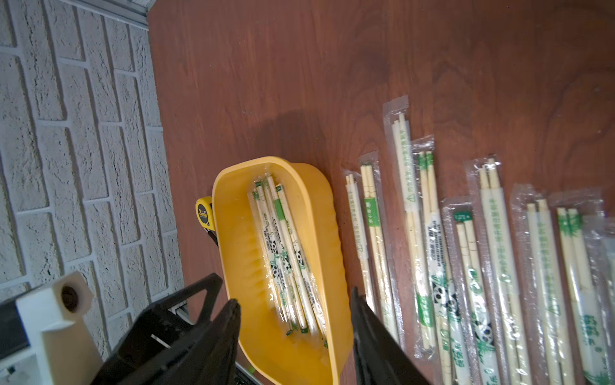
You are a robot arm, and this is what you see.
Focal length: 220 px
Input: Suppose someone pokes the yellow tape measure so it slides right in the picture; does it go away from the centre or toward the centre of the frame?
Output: toward the centre
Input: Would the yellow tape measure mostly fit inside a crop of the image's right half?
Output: no
